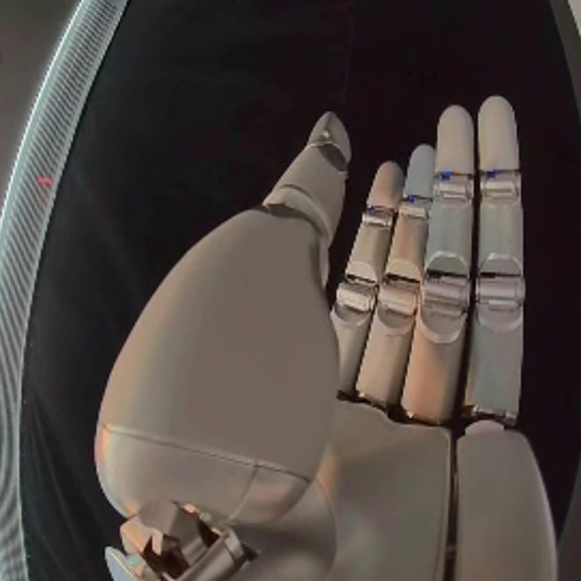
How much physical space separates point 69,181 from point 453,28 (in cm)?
127.7

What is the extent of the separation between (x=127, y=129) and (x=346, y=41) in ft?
2.21

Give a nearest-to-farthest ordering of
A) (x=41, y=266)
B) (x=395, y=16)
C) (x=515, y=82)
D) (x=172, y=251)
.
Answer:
(x=515, y=82) → (x=395, y=16) → (x=172, y=251) → (x=41, y=266)

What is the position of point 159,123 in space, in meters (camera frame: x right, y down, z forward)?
(-0.348, -0.340, 0.671)

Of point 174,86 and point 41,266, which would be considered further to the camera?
point 41,266

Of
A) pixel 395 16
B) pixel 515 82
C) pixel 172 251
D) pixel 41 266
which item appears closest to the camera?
pixel 515 82

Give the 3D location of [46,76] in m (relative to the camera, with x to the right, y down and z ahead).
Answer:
(-1.077, -0.688, 0.856)

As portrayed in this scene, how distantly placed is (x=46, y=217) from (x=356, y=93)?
1.25 m

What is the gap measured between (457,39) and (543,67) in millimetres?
174

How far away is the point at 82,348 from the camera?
2.290ft

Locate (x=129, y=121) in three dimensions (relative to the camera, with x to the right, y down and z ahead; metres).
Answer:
(-0.498, -0.396, 0.752)

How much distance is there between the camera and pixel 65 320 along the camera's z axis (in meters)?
0.77

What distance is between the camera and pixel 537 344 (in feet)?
1.00

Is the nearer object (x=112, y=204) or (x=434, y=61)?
(x=434, y=61)

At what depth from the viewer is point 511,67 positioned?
323 millimetres

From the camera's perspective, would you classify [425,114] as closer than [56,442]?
Yes

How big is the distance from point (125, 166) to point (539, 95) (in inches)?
37.93

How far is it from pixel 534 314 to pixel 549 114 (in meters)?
0.27

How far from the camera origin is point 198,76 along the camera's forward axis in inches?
24.61

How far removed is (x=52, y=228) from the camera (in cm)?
93.3

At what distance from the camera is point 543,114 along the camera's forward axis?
32.0cm

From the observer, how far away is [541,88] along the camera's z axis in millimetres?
327

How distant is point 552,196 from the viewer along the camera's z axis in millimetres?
308
